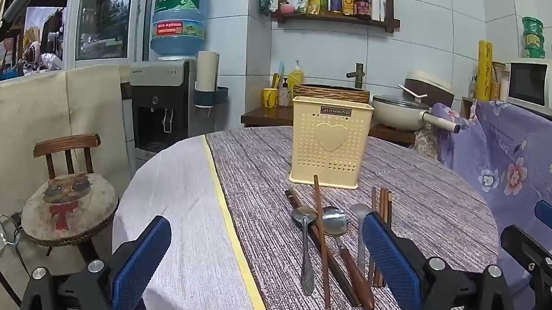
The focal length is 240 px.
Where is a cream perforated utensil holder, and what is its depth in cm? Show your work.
Pixel: (330, 129)
Edges: (293, 138), (364, 147)
Size in the image = √((364 - 293)² + (147 - 138)²) = 72 px
True size ≈ 12.8 cm
Distance from the camera = focal length · true size / size in the image = 240 · 12.8 / 72 = 42.7 cm
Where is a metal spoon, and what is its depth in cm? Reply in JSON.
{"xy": [304, 215], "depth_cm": 31.1}
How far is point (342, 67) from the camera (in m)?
1.294
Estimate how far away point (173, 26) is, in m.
0.850
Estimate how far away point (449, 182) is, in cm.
43.9
